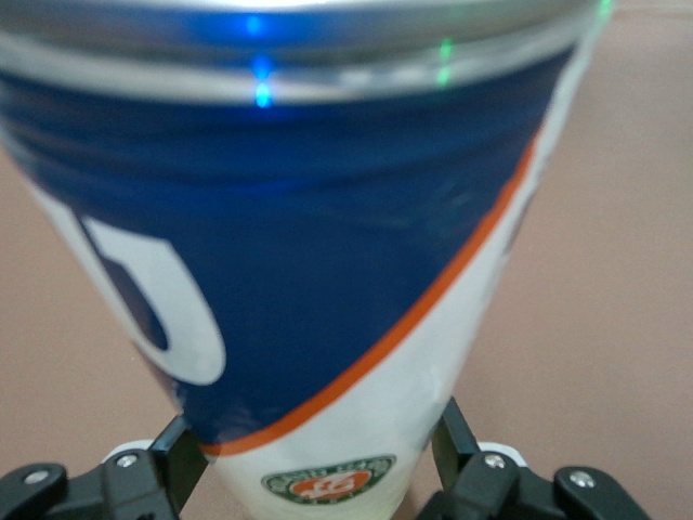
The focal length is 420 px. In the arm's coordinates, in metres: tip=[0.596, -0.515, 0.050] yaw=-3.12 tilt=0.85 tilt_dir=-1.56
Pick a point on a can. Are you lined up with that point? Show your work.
Can: pixel (289, 184)
Spot straight below the gripper: (323, 423)
Gap right in the image: about -0.005 m
Gap up in the image: about 0.017 m
Image right, in the arm's axes = (cos(yaw), sin(yaw)) = (cos(-3.12), sin(-3.12)) = (-1.000, -0.022)
Image up, in the arm's axes = (-sin(yaw), cos(yaw)) = (0.022, -1.000)
Move = gap right * image right + gap up * image up = -0.005 * (-1.000, -0.022) + 0.017 * (0.022, -1.000) = (0.005, -0.017) m
New position = tip + move = (0.596, -0.515) + (0.005, -0.017) = (0.601, -0.532) m
Length of the move = sqrt(0.005^2 + (-0.017)^2) = 0.018 m
Lined up (within 0.02 m)? 0.018 < 0.02, so yes
